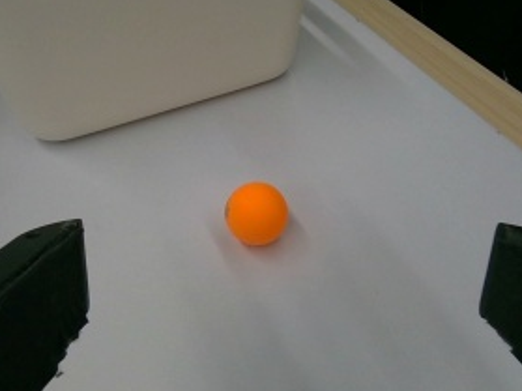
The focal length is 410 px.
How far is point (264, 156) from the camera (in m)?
0.318
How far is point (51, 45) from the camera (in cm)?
25.5
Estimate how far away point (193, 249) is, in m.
0.267
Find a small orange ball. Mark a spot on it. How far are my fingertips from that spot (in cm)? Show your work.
Where the fingertips would meet: at (274, 225), depth: about 11.2 cm
Small orange ball: at (255, 214), depth: about 24.5 cm
Forward = object depth - fingertip depth = 24.5 - 11.2 = 13.3 cm
Right of the fingertips: about -0.1 cm
Down from the fingertips: about 0.1 cm
Distance = sqrt(forward^2 + right^2 + down^2) = sqrt(13.3^2 + (-0.1)^2 + 0.1^2) = 13.3 cm
